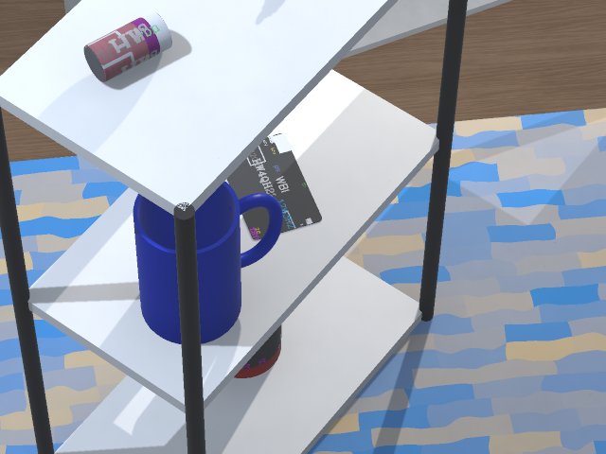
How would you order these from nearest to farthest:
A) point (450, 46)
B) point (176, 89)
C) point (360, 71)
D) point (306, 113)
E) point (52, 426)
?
1. point (176, 89)
2. point (450, 46)
3. point (306, 113)
4. point (52, 426)
5. point (360, 71)

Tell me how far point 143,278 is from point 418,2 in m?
1.718

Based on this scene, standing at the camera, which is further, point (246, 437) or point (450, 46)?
point (246, 437)

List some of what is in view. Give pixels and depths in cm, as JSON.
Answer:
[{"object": "battery", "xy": [128, 46], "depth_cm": 141.1}, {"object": "mug", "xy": [211, 260], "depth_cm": 151.3}]

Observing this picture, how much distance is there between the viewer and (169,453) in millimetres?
1810

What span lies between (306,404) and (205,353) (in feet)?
0.875

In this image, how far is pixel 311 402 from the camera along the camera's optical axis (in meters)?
1.839

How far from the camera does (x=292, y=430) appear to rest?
1.824m

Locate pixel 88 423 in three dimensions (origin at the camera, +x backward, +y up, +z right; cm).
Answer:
(-182.6, -15.8, -17.3)

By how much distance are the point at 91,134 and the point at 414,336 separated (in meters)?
0.560

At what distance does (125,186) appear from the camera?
197.8cm

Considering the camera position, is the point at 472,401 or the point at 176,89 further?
the point at 472,401

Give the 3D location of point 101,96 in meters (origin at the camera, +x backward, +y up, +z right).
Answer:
(-1.418, 0.081, -0.126)

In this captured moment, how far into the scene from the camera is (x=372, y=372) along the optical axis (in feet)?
6.106

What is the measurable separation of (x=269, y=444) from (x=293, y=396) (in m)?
0.048

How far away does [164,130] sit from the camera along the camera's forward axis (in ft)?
4.602

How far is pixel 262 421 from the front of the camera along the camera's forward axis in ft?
5.999

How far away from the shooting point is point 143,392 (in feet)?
6.047
